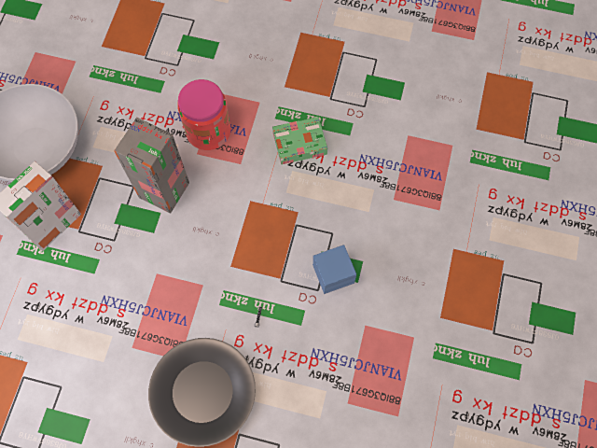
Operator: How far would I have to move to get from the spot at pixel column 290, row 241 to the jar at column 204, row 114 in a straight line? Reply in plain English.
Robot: The distance from the spot at pixel column 290, row 241 to the jar at column 204, row 114 is 0.27 meters.
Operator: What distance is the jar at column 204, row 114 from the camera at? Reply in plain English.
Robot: The camera is separated from the jar at column 204, row 114 by 1.28 meters.
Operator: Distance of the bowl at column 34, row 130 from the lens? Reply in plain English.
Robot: The bowl at column 34, row 130 sits 1.40 meters from the camera.
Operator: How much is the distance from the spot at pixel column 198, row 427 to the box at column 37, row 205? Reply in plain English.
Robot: Measured point to point, the spot at pixel column 198, row 427 and the box at column 37, row 205 are 0.45 meters apart.
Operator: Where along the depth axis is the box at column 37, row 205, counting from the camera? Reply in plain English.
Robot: The box at column 37, row 205 appears at a camera distance of 1.21 meters.
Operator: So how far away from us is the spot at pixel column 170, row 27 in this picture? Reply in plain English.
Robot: Measured from the camera, the spot at pixel column 170, row 27 is 1.49 meters away.
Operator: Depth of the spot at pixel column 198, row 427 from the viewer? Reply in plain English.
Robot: The spot at pixel column 198, row 427 lies at roughly 1.20 meters from the camera.
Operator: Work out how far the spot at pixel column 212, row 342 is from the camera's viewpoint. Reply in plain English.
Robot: The z-distance from the camera to the spot at pixel column 212, row 342 is 1.25 meters.
